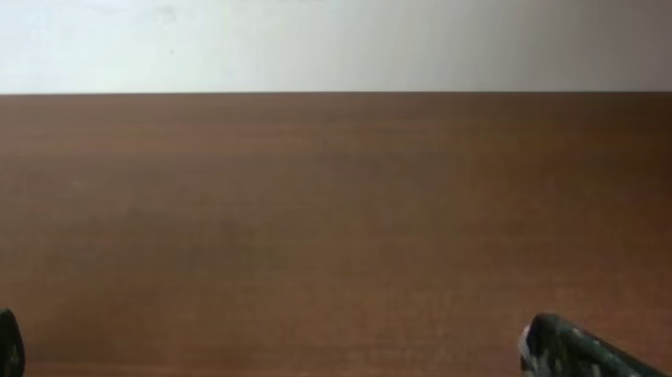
Question: Checking: how far is the spot at (x=3, y=163) from my camera right now? Roughly is fine.
Answer: 44 centimetres

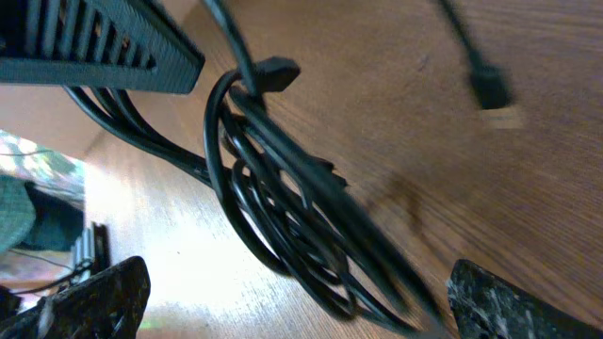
Question: Checking: how far is the spot at (x=483, y=118) from my camera right now? Roughly is fine.
Answer: 21 centimetres

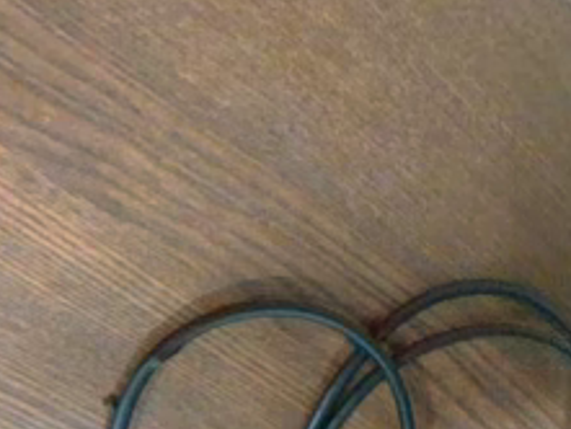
Question: Checking: how far is the spot at (x=104, y=91) from my camera right now? Roughly is fine.
Answer: 27 centimetres

